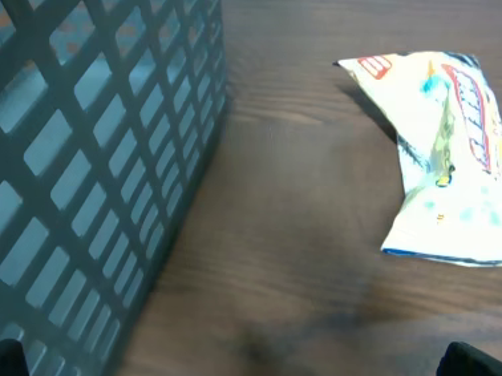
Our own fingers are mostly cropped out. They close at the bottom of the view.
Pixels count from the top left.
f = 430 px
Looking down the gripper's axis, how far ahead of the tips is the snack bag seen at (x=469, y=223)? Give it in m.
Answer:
Approx. 0.186 meters.
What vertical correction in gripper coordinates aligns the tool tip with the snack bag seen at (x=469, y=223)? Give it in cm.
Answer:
6.1 centimeters down.
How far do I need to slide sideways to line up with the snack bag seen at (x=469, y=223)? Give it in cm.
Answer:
16.2 centimeters to the right.
